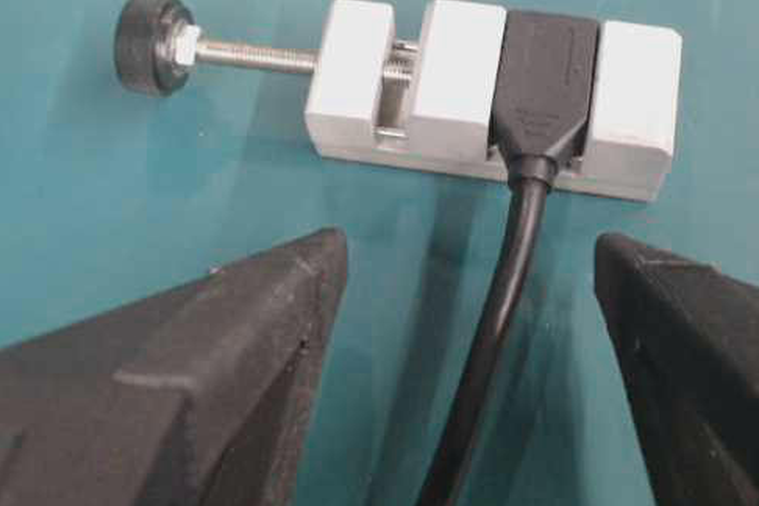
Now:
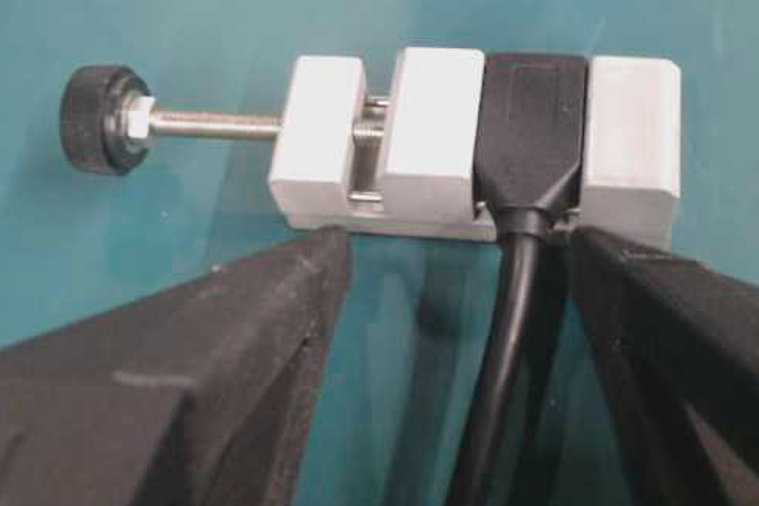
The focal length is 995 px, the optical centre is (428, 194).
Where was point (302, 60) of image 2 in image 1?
[338, 3]
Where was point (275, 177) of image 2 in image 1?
[310, 111]
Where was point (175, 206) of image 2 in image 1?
[212, 128]
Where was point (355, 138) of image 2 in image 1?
[384, 79]
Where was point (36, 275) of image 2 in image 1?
[83, 182]
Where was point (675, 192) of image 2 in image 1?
[669, 151]
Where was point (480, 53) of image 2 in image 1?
[502, 10]
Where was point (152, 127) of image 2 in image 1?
[197, 55]
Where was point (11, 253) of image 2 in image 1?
[60, 161]
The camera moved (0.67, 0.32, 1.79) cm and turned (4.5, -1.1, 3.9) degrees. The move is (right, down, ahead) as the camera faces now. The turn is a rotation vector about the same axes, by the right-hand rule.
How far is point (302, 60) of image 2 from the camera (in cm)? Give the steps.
Match in image 1: (338, 3)
Lens distortion: small
Corrected for the turn = (338, 3) rotated by (-4.5, 1.1, -3.9) degrees = (348, 89)
Parallax in x = 348 - 302 = 46 px
Pixels from centre = 348 - 428 = -80 px
Depth = (focal length × move right - pixels from centre × move ahead) / parallax = (995 × 0.67 - (-80) × 1.79) / 46 = (666.65 - (-143.2)) / 46 = 809.85 / 46 = 17.6 cm
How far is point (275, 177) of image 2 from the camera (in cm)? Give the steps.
Match in image 1: (310, 111)
Lens distortion: small
Corrected for the turn = (310, 111) rotated by (-4.5, 1.1, -3.9) degrees = (327, 197)
Parallax in x = 327 - 275 = 52 px
Pixels from centre = 327 - 428 = -101 px
Depth = (focal length × move right - pixels from centre × move ahead) / parallax = (995 × 0.67 - (-101) × 1.79) / 52 = (666.65 - (-180.79)) / 52 = 847.44 / 52 = 16.3 cm
